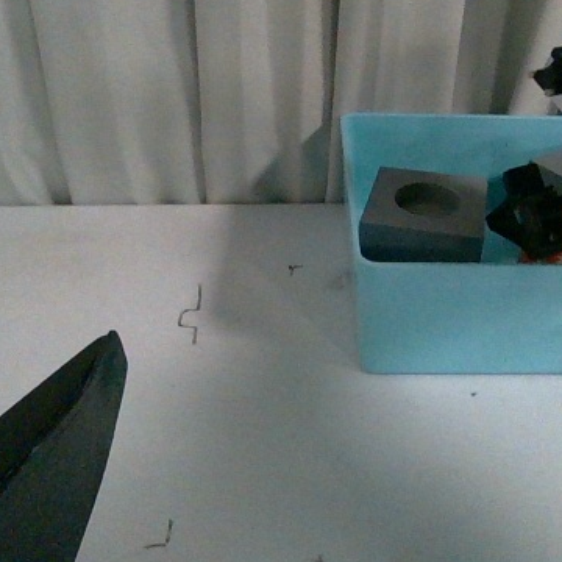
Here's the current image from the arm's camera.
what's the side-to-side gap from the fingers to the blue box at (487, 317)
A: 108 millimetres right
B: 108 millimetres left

A

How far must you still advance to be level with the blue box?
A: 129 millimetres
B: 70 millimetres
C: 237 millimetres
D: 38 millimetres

C

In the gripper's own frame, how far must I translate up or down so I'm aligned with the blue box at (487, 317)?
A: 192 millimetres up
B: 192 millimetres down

B

